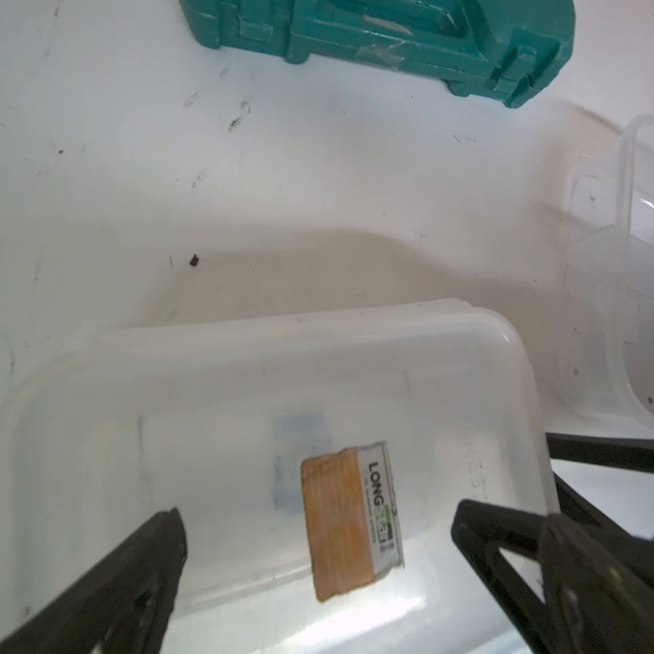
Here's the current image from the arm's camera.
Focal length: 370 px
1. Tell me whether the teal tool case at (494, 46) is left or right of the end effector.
right
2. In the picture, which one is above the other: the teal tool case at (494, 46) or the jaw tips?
the teal tool case at (494, 46)
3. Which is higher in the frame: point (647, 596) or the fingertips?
the fingertips
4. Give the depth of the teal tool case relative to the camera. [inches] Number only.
8.6
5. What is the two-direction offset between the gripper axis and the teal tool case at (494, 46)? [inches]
right 3.2, up 5.1
